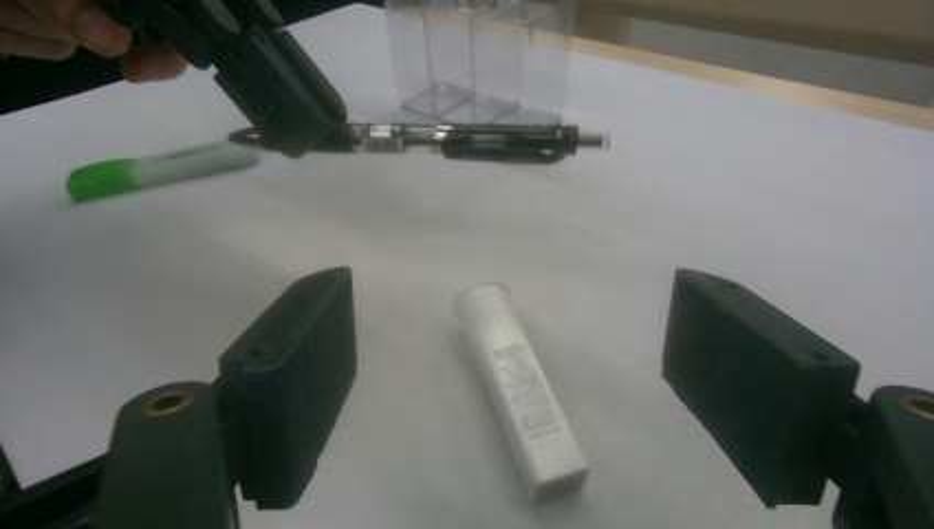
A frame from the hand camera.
Which direction, right or left as seen by the camera, moves the small white eraser seen at 542,441 horizontally farther from the green marker seen at 111,177?
right
Drawing a vertical divider line midway between the green marker seen at 111,177 and the small white eraser seen at 542,441, which side of it is the small white eraser seen at 542,441 on, right or left?
right
